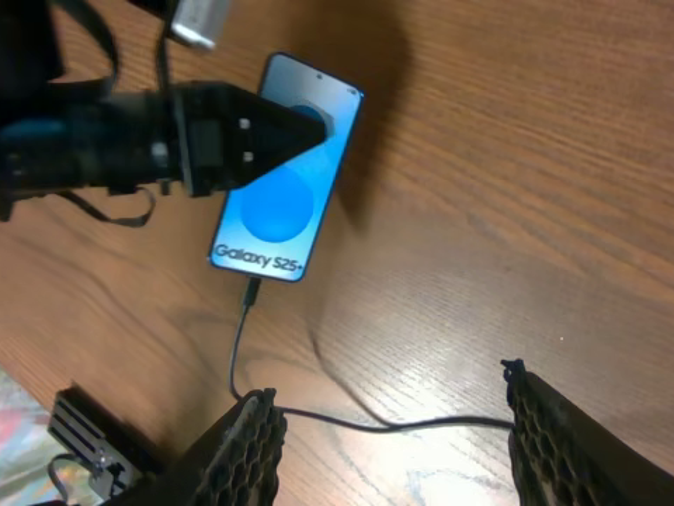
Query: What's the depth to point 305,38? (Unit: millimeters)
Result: 437 millimeters.
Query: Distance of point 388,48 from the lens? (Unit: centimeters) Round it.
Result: 40 centimeters.
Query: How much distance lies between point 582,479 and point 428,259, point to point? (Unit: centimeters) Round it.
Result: 32 centimeters.
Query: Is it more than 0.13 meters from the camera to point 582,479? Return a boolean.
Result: False
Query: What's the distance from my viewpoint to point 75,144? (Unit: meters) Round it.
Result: 0.27 meters.
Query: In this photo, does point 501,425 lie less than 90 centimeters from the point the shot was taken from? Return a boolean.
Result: True
